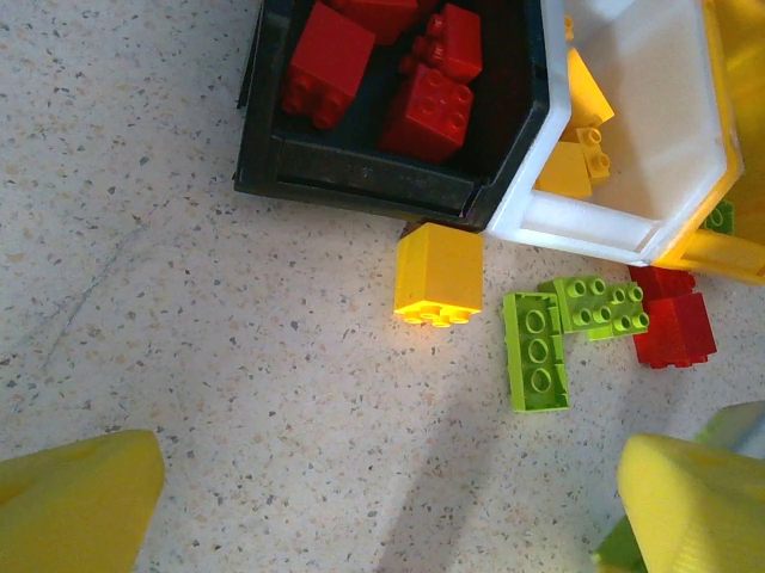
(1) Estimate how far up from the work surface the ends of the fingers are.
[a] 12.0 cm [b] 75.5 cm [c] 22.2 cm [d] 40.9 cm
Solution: [a] 12.0 cm
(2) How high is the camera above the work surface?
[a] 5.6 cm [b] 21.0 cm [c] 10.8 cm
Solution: [b] 21.0 cm
